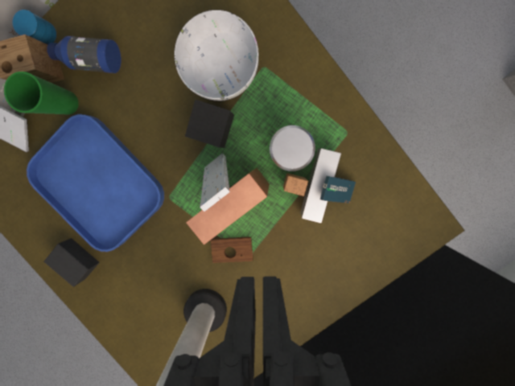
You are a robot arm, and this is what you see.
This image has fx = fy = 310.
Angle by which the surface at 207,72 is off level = 0°
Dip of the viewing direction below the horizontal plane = 82°
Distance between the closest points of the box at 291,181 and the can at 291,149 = 1 cm
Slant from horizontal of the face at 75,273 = 0°
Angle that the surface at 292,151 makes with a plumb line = 90°
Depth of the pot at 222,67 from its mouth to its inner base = 6 cm
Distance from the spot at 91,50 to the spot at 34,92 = 13 cm
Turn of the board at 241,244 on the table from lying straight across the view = 4°
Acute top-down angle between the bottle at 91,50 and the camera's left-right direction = 6°
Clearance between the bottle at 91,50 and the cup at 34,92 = 4 cm
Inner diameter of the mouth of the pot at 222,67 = 14 cm
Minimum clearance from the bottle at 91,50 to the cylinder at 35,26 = 2 cm
